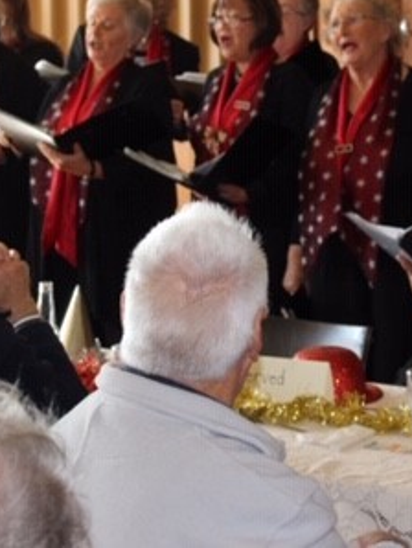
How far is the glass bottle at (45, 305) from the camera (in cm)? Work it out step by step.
Edge pixels: (47, 280), (50, 326)
True span ~ 10.6 cm
Span in pixels = sqrt((50 - 47)**2 + (326 - 280)**2) = 46 px
Focal length ~ 1880 px
Depth = focal length * true span / span in pixels = 1880 * 10.6 / 46 = 433.2 cm
